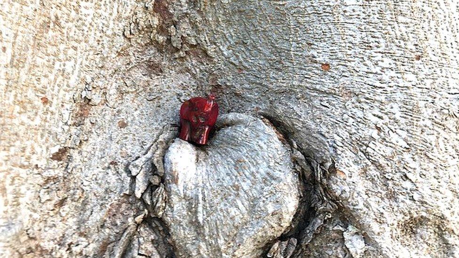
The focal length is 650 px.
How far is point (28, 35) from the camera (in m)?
0.58
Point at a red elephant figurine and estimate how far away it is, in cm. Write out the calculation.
Location: (198, 119)
Edge pixels: (189, 141), (209, 95)
Span in the image = √((209 - 189)² + (141 - 95)²) = 50 px
True span ≈ 4.8 cm
Distance from the camera = focal length · true span / span in the image = 650 · 4.8 / 50 = 62.4 cm
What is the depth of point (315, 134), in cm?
60.7
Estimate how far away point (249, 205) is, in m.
0.59
